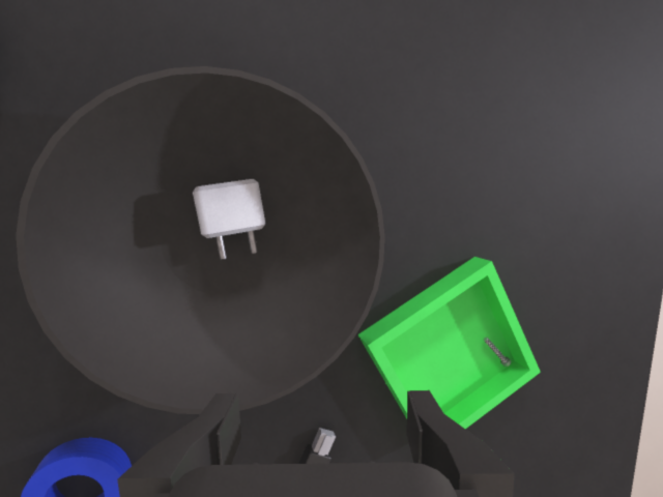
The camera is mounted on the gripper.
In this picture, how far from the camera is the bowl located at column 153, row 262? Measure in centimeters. 24.5 centimeters.
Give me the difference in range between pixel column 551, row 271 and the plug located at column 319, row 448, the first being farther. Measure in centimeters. 4.5 centimeters.
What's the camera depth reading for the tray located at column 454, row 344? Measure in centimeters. 31.5 centimeters.
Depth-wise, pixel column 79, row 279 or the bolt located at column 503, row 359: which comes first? Pixel column 79, row 279.
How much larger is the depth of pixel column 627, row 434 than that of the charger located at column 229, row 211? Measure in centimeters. 15.6 centimeters.
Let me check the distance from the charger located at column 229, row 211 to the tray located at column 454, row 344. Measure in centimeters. 20.2 centimeters.
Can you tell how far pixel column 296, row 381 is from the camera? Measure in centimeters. 22.8 centimeters.
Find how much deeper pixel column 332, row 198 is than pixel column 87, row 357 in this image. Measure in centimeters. 4.7 centimeters.
